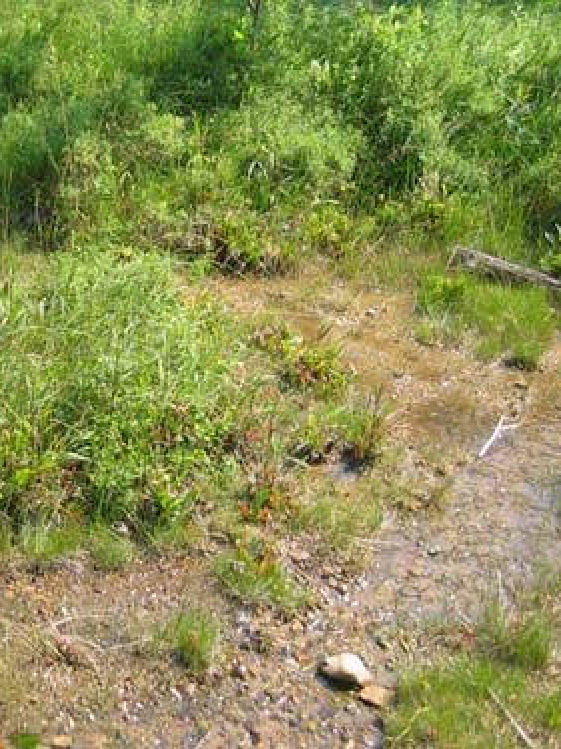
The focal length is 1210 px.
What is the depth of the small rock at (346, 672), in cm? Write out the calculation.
Endpoints: (321, 662), (373, 676)
Physical size: about 18.9 cm
Size in the image = sqrt((373 - 321)^2 + (676 - 662)^2) = 54 px
Distance = focal length * physical size / size in the image = 1210 * 18.9 / 54 = 423.5 cm
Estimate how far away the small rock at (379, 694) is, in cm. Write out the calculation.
Endpoints: (359, 690), (394, 701)
Physical size: about 12.3 cm
Size in the image = sqrt((394 - 359)^2 + (701 - 690)^2) = 37 px
Distance = focal length * physical size / size in the image = 1210 * 12.3 / 37 = 402.2 cm
